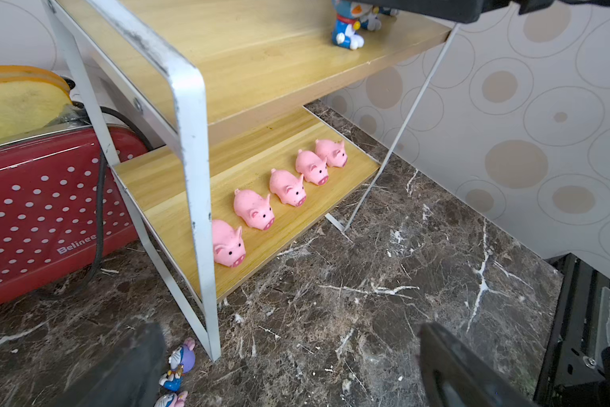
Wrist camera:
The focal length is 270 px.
[request] If this picture were projected onto a screen, which side would the red polka-dot toaster be on for the audience in front: left or right?
[reply] left
[request] Scrolling through this picture from its lower end, which of the red polka-dot toaster or the blue figurine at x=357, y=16 do you come across first?
[reply] the red polka-dot toaster
[request] Which side of centre, right or left, is the only one the red polka-dot toaster is absent from?
[reply] right
[request] To get the blue figurine closer to the gripper, should someone slide it right or left in the camera image?
[reply] left
[request] Trimming the picture strip by strip from its top, does the blue figurine survive longer than the red polka-dot toaster?
[reply] no
